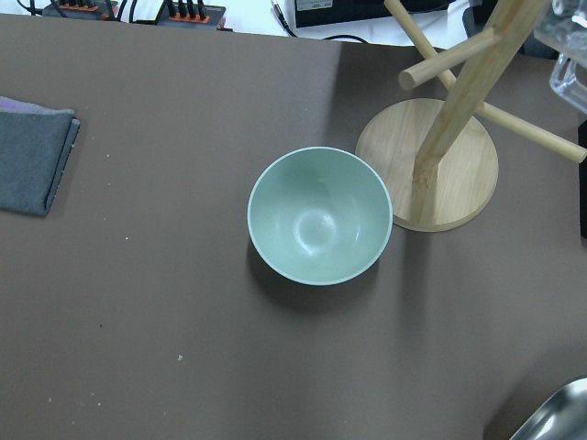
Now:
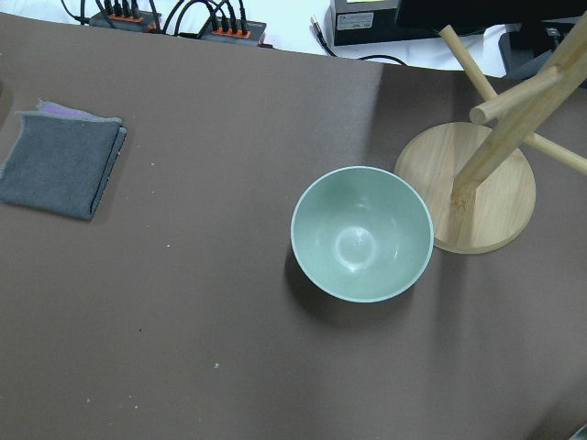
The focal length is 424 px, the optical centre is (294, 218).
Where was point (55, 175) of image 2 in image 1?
[7, 171]
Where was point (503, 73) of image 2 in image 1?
hidden
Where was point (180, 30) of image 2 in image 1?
[135, 17]
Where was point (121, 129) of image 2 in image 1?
[74, 121]
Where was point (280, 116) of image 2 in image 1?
[237, 101]
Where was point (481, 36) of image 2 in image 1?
[445, 11]
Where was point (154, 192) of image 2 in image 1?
[110, 184]
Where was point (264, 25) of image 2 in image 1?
[223, 9]
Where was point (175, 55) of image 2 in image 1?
[128, 42]
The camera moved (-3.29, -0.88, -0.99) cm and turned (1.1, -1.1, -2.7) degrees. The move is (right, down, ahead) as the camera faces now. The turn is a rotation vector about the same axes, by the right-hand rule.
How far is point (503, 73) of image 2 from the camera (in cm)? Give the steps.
Match in image 1: hidden, so can't triangulate
Depth by eye ~ 62.3 cm
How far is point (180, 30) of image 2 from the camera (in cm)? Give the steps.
Match in image 1: (135, 17)
Lens distortion: small
Corrected for the turn = (135, 17) rotated by (-1.1, 1.1, 2.7) degrees = (155, 21)
Shift in x = 155 - 180 = -25 px
Pixels from centre = 155 - 294 = -139 px
Depth = (focal length * move right - pixels from centre * move ahead) / shift = (424 * (-3.29) - (-139) * (-0.99)) / (-25) = (-1394.96 - 137.61) / (-25) = -1532.57 / (-25) = 61.3 cm
